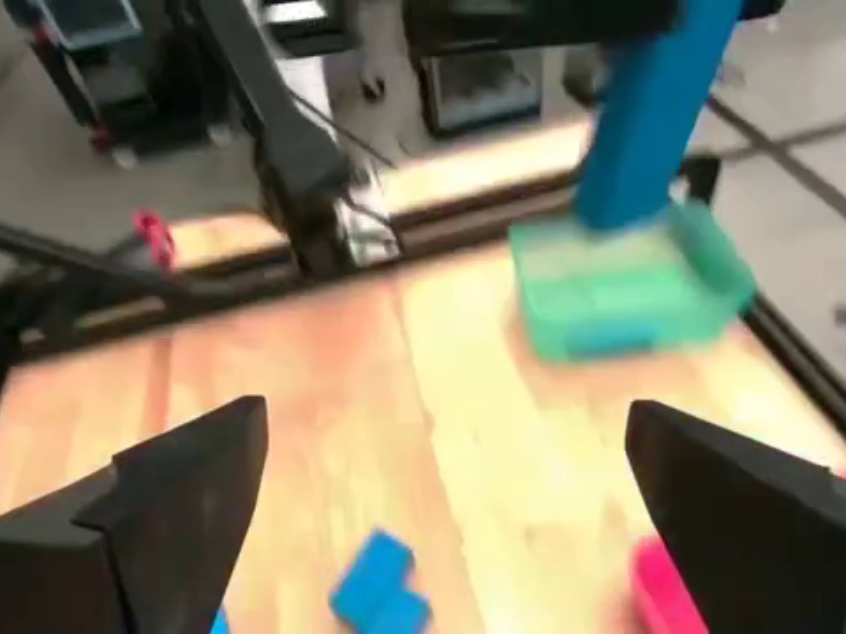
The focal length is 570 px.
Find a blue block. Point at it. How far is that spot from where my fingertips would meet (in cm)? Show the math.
Where the fingertips would meet: pixel (457, 418), depth ~ 10.9 cm
Blue block: pixel (372, 582), depth ~ 38.5 cm
Ahead = object depth - fingertip depth = 38.5 - 10.9 = 27.6 cm
Right of the fingertips ~ -3.0 cm
Down from the fingertips ~ 15.8 cm
Distance = sqrt(ahead**2 + right**2 + down**2) = sqrt(27.6**2 + (-3.0)**2 + 15.8**2) = 31.9 cm
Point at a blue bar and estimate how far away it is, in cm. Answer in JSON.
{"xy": [667, 67], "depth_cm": 15.9}
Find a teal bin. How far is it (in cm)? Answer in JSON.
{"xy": [638, 289], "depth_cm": 55.5}
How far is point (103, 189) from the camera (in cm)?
245.3
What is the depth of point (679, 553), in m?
0.092
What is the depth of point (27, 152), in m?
2.811
